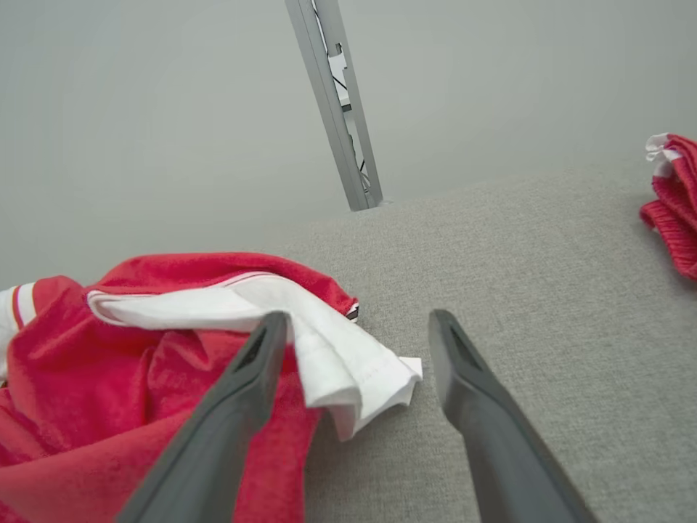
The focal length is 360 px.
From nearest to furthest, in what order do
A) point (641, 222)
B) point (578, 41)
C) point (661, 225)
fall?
1. point (661, 225)
2. point (641, 222)
3. point (578, 41)

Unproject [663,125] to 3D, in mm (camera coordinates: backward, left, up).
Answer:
(-587, -519, 225)

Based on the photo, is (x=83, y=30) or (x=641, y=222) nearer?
(x=641, y=222)

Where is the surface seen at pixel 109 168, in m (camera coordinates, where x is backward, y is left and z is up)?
(-0.678, 0.443, 0.171)

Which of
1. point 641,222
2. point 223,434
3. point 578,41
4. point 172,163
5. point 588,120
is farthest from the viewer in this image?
point 172,163

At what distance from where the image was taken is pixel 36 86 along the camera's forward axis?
605mm

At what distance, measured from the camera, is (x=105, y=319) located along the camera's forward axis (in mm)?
146

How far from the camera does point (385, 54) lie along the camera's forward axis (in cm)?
56.5

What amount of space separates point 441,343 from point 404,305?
135 millimetres

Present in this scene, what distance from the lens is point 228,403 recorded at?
0.072 m

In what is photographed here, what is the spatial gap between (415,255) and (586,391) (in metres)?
0.148

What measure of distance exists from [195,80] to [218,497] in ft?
2.181

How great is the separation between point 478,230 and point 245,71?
48.3cm

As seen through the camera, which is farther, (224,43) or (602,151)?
(602,151)

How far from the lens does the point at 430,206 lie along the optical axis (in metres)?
0.357

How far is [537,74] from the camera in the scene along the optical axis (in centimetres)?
56.4

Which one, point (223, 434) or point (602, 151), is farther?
point (602, 151)

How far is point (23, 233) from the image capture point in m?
0.762

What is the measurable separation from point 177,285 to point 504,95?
590 mm

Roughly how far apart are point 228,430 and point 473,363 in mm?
57

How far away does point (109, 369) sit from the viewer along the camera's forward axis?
0.551 ft

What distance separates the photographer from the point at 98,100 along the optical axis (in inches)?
24.17

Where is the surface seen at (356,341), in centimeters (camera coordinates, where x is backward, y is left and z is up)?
(-15.6, -0.3, -3.5)
